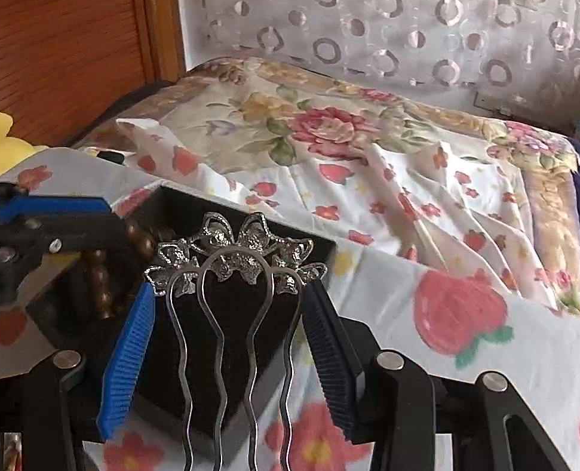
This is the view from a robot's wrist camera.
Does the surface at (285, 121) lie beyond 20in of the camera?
yes
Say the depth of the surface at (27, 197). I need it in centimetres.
approx. 13.8cm
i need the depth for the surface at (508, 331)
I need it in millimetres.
approx. 225mm
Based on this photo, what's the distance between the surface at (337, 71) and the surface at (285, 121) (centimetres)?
approx. 107.4cm
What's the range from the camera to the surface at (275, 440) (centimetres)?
approx. 17.6cm
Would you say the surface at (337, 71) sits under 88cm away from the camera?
no
